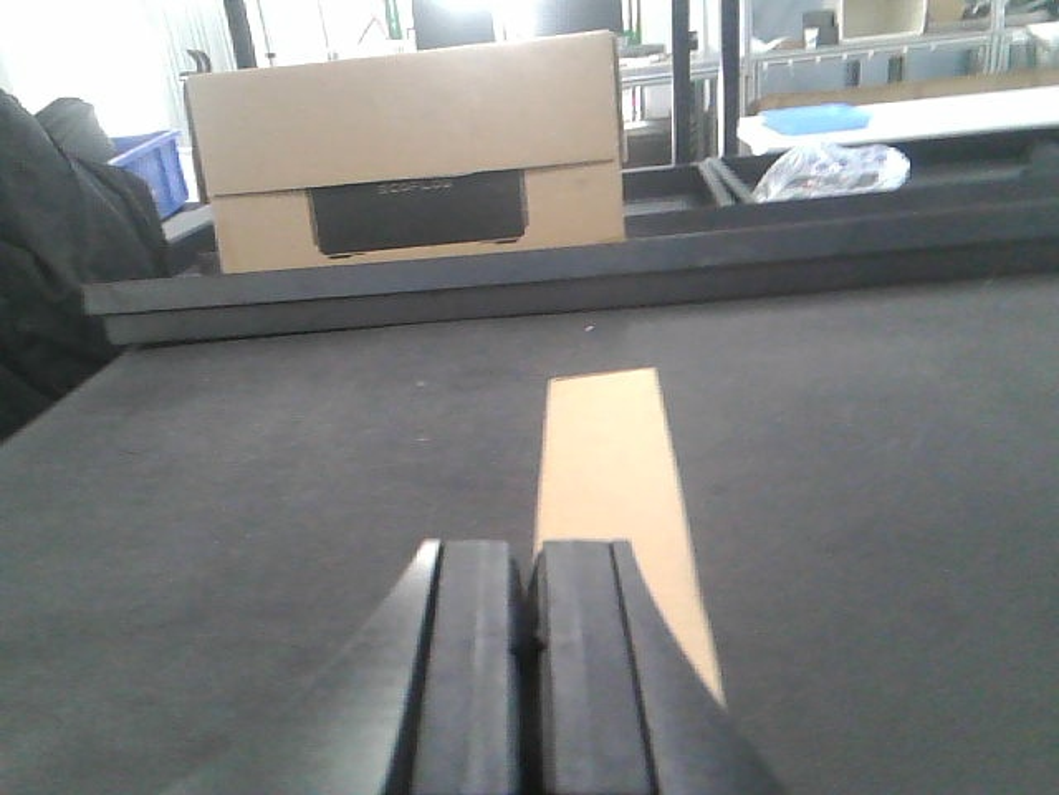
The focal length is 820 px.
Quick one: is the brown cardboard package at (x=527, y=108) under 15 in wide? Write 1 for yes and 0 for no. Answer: 1
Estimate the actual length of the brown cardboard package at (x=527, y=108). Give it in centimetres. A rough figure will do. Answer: About 47 cm
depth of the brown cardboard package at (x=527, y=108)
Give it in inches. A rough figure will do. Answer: About 35 in
